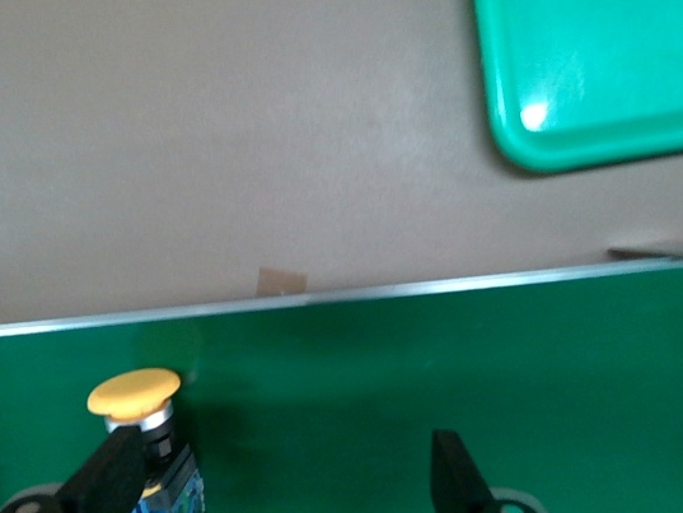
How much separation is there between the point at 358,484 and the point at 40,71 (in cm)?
29.9

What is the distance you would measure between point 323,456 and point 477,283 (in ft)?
0.35

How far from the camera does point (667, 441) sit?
0.718 ft

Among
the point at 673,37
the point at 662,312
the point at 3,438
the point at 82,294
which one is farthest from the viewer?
the point at 82,294

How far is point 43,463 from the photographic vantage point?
0.24 meters

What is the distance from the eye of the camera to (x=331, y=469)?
0.749 feet

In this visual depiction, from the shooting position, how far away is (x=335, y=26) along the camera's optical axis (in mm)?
281

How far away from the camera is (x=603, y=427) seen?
8.66 inches

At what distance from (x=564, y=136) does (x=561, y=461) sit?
164 millimetres

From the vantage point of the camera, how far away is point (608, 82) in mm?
274

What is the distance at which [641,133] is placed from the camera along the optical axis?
0.26 meters

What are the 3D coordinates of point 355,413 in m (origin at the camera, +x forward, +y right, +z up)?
(0.226, 0.006, -0.072)

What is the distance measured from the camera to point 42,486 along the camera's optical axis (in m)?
0.23

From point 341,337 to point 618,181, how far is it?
18.2cm

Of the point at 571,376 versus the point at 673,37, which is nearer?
the point at 571,376

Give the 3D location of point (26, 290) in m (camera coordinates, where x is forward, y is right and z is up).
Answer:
(0.306, -0.202, -0.022)

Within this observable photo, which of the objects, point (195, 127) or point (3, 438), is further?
point (195, 127)

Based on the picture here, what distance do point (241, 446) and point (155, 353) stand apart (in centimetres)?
6.0

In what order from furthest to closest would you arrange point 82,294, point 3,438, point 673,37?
1. point 82,294
2. point 673,37
3. point 3,438

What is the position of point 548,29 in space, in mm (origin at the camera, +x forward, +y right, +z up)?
(273, 113, 124)

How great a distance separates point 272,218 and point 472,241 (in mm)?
117

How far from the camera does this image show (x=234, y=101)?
0.29 metres

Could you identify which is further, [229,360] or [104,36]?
[104,36]
